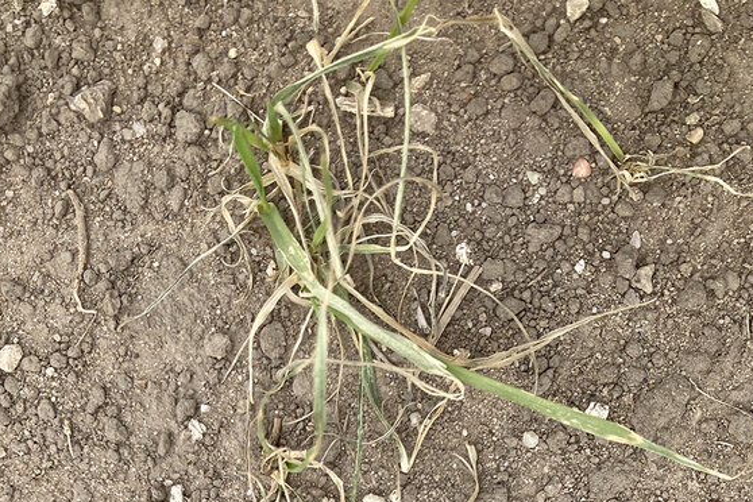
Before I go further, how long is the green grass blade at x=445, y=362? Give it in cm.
roughly 18.2 centimetres

